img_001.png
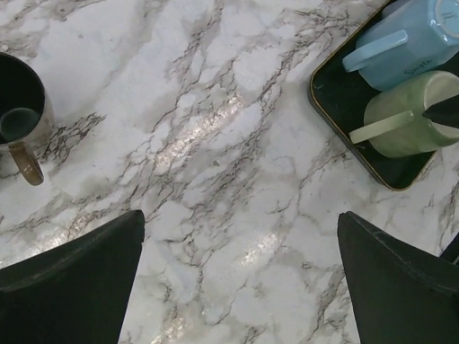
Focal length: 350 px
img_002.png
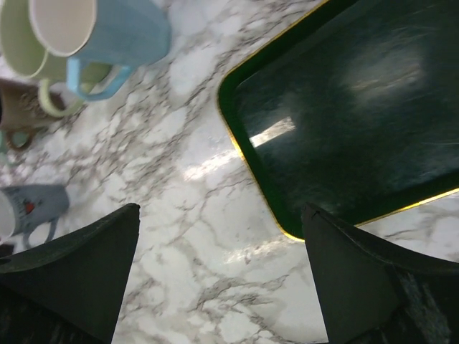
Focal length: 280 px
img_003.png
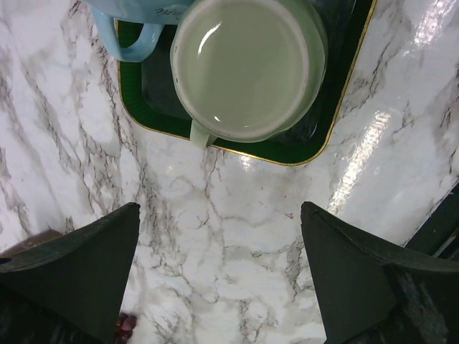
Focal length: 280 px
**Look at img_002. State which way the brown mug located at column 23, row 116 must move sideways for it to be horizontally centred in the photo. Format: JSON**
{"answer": "right"}

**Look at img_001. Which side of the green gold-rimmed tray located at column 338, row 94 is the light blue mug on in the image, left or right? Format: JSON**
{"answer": "right"}

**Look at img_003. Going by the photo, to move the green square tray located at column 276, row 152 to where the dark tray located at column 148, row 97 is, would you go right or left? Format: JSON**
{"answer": "left"}

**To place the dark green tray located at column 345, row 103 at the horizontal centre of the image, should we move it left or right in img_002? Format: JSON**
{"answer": "left"}

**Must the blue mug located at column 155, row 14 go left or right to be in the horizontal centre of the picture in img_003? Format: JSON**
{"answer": "right"}

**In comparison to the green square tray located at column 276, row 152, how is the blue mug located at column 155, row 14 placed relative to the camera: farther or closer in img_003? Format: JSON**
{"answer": "closer"}

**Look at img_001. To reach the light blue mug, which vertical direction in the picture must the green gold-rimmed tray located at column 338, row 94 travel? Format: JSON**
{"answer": "up"}

